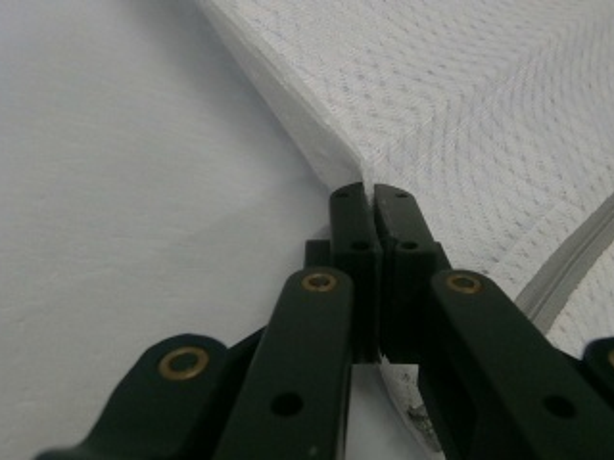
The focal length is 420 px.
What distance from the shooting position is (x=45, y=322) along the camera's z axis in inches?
3.56

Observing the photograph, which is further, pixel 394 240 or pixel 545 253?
pixel 545 253

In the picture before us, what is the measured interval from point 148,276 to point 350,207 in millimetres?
49

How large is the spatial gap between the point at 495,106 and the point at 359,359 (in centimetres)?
11.0

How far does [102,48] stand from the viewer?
0.11 meters

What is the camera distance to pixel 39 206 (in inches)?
3.81

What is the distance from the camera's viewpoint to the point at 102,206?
10.1 centimetres

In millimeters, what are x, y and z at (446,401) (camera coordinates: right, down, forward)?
(24, 30, 71)

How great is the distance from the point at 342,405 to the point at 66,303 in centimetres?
6.9

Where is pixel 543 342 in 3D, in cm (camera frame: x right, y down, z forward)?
(3.6, 1.7, 5.9)

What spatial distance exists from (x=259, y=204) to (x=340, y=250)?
36 millimetres

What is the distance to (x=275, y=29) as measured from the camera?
12.9 cm

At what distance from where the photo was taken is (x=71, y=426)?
0.09 metres

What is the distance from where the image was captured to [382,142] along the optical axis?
0.422 feet

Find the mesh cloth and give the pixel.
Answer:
(509, 106)

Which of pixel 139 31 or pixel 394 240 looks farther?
pixel 139 31

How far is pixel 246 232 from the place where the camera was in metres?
0.11

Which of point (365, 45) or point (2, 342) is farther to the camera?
point (365, 45)
